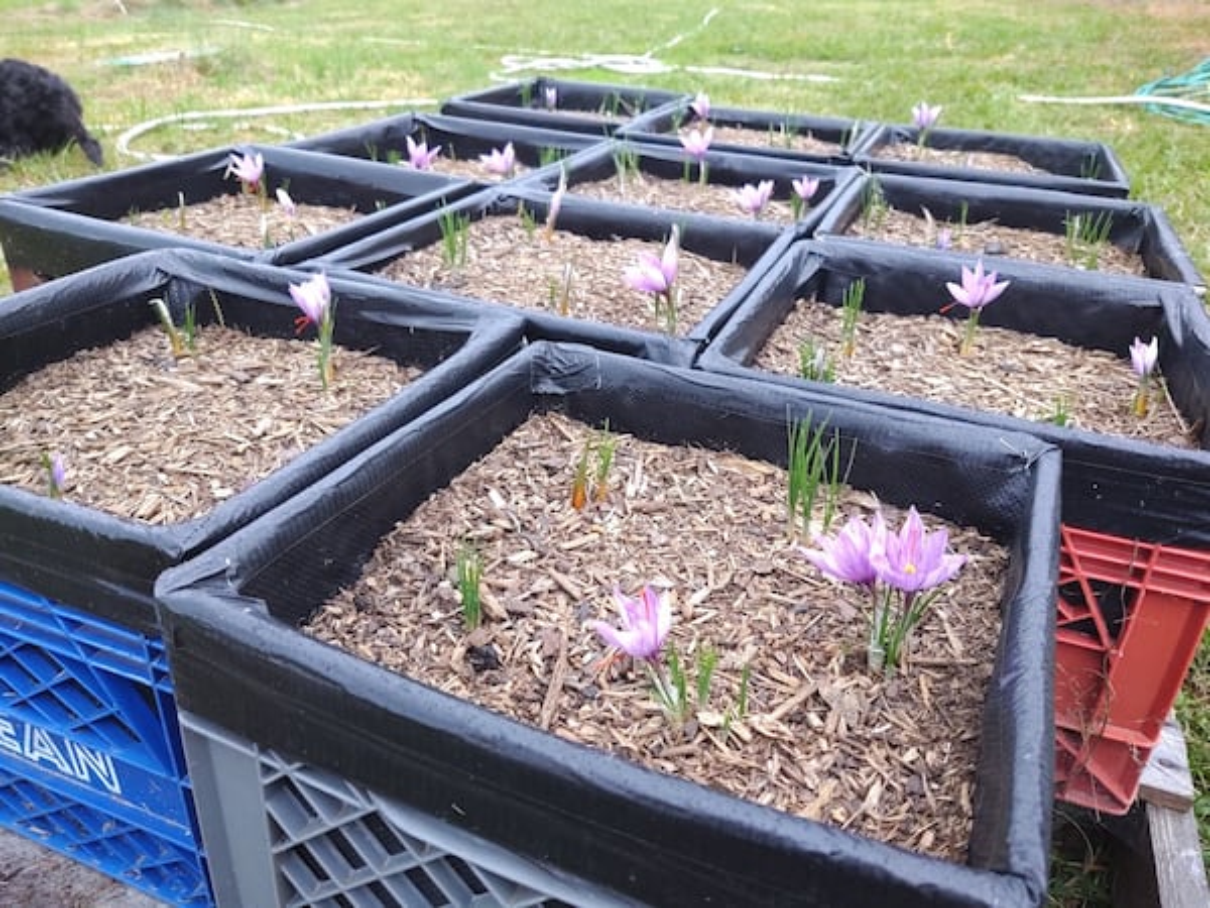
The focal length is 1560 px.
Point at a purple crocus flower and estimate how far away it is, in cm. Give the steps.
Pixel: (914, 557)
Edges: (870, 555), (964, 557)
Apparent span = sqrt((964 - 870)^2 + (557 - 555)^2) = 94 px
Actual span ≈ 4.6 cm
Depth = focal length * actual span / apparent span = 1560 * 4.6 / 94 = 76.3 cm
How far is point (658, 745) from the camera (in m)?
0.76
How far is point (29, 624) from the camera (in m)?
0.82
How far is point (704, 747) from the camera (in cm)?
75.6
